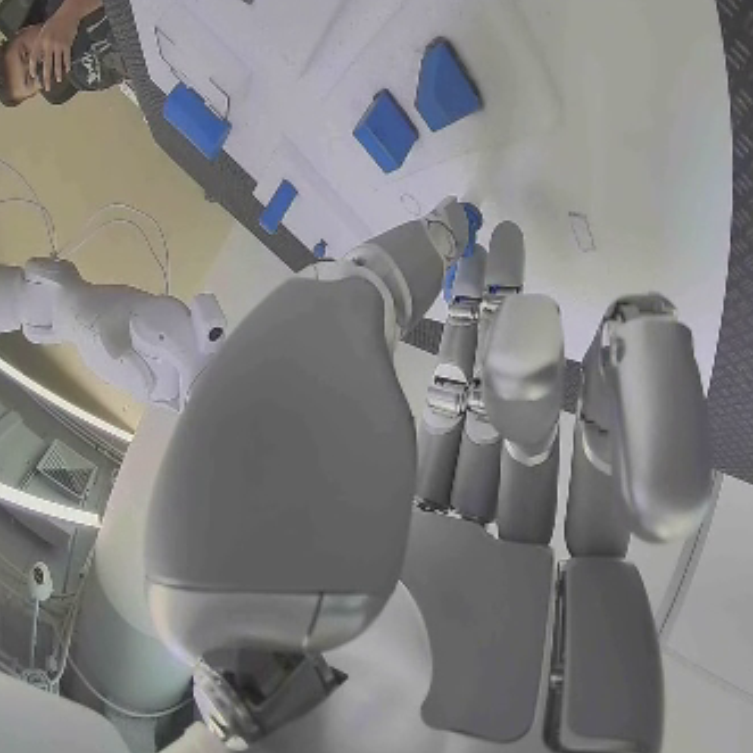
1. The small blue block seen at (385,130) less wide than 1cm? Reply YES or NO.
NO.
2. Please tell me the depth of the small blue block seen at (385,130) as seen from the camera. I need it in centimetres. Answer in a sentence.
The range from the camera to the small blue block seen at (385,130) is 11.5cm.
